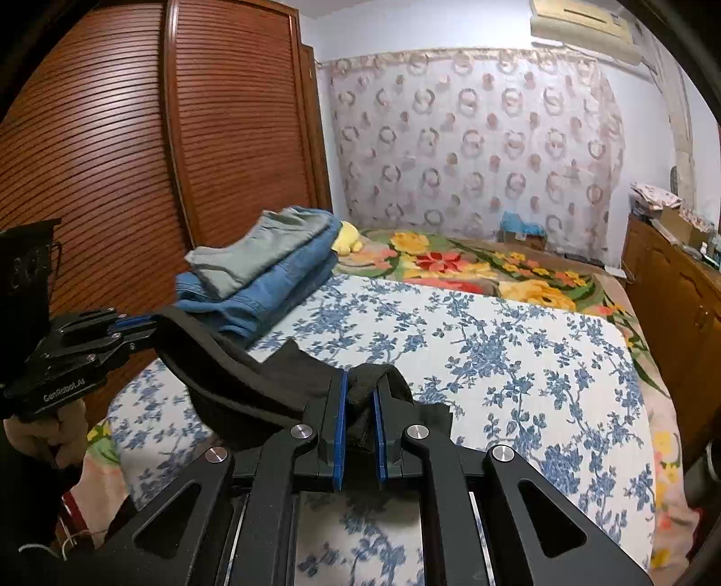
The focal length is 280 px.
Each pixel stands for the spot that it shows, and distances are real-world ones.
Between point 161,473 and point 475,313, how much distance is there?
439mm

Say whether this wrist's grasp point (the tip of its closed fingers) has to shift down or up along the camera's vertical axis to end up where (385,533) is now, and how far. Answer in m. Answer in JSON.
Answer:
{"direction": "down", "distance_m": 0.131}

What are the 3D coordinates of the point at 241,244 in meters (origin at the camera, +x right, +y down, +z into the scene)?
(-0.199, -0.107, 0.437)

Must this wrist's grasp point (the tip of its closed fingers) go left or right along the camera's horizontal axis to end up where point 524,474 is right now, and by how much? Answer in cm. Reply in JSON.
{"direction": "right", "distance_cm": 4.3}

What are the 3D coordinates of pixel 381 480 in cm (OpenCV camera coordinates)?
(0.6, 4.7, 6.5)

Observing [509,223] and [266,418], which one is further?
[509,223]

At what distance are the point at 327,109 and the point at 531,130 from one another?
156.4 cm

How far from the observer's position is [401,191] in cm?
198.2

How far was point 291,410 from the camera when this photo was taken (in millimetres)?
121

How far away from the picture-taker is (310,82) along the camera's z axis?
3.506 ft

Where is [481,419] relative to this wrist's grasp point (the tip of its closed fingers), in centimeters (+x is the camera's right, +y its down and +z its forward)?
(11.6, 6.9, 10.1)

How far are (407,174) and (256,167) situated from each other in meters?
1.291

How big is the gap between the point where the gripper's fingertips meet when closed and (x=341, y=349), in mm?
214

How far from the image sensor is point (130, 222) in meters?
0.592

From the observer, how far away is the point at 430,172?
180.4 centimetres

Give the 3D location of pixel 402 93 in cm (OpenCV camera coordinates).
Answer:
(31.7, -154.2, 155.4)

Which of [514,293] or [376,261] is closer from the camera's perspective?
[514,293]

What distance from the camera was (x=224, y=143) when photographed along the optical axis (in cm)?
78.3

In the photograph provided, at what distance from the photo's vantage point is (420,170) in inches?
71.83

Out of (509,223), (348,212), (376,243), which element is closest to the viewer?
(376,243)

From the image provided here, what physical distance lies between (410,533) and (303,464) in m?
0.160

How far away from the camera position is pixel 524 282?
94.6 cm

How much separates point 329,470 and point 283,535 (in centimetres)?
2.4

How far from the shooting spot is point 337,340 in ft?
1.175

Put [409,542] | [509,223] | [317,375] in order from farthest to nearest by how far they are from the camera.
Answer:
[509,223] → [317,375] → [409,542]

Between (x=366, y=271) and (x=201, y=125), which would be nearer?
(x=201, y=125)

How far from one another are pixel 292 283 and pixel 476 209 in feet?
5.948
